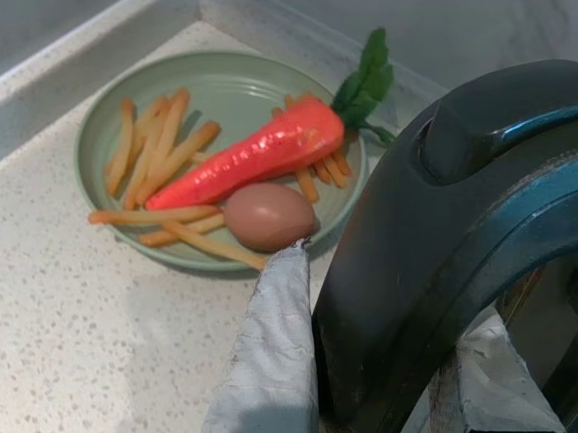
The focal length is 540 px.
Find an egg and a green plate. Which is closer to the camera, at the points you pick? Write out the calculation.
Egg: pixel (268, 212), depth ≈ 34.4 cm
Green plate: pixel (239, 85), depth ≈ 42.3 cm
Depths: 34.4 < 42.3
Answer: egg
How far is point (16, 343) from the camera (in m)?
0.32
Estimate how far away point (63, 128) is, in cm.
40.6
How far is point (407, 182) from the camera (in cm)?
10.1
